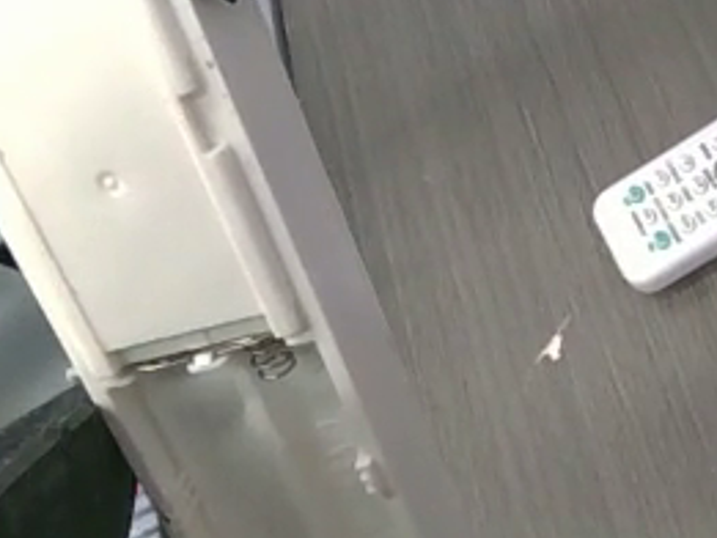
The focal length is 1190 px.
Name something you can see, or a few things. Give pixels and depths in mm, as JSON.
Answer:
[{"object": "remote", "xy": [193, 248], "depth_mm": 116}]

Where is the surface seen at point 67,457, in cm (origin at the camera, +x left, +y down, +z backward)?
(2.9, 1.9, -12.4)

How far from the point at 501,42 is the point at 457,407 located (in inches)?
7.40

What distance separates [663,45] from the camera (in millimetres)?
520

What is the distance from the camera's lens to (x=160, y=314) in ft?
0.40

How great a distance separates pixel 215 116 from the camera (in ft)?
0.36

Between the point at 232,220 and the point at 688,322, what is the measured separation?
0.37 m

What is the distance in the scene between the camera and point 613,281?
1.582 feet

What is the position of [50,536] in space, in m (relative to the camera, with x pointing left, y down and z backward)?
(0.030, 0.026, -0.119)

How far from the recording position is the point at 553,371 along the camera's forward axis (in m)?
0.48

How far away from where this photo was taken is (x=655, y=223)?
0.46m

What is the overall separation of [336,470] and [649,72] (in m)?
0.42

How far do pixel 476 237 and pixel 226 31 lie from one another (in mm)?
426

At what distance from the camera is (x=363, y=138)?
23.69 inches

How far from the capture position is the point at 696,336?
0.45 m
